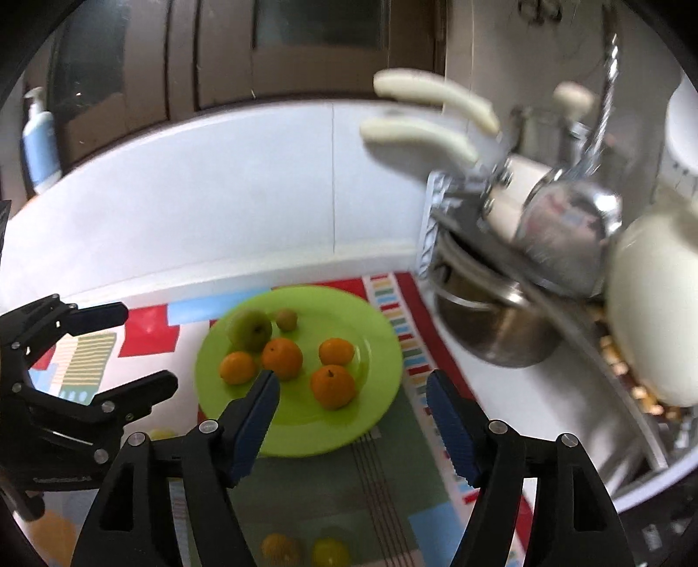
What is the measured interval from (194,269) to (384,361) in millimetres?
279

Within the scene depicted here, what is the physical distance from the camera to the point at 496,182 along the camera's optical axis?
9.14 inches

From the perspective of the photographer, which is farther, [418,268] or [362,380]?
[418,268]

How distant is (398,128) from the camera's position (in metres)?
0.235

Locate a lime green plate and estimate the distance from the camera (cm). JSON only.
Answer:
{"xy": [301, 436], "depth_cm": 20.6}

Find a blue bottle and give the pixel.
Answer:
(40,144)

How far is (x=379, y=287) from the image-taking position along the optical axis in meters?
0.364

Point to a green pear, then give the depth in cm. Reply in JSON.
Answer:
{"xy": [251, 328], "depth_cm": 26.2}

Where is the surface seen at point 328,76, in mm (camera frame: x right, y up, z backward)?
(-33, 298, -266)

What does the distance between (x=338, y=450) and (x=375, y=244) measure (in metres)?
0.278

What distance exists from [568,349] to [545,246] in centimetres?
22.3

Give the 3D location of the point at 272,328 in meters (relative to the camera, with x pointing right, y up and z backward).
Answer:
(-0.089, -0.032, -0.285)

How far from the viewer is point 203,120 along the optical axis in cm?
22.1

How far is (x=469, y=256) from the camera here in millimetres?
244

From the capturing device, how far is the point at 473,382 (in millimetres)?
264

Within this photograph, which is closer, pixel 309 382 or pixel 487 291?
pixel 487 291

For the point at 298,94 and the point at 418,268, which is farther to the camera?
the point at 418,268

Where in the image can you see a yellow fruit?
(330,553)

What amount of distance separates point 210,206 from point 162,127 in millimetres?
148

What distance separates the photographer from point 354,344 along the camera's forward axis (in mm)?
295

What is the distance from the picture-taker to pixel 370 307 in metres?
0.324
